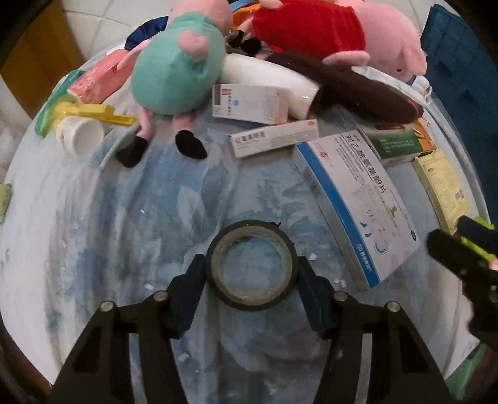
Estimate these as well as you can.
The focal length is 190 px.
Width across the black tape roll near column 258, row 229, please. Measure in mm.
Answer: 54 mm, roughly.
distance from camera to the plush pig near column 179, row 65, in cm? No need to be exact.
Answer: Roughly 10 cm from the viewpoint.
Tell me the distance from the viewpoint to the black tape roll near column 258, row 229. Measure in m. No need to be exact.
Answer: Somewhere near 0.12 m.
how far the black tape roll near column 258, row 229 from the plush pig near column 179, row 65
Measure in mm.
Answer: That's roughly 128 mm.
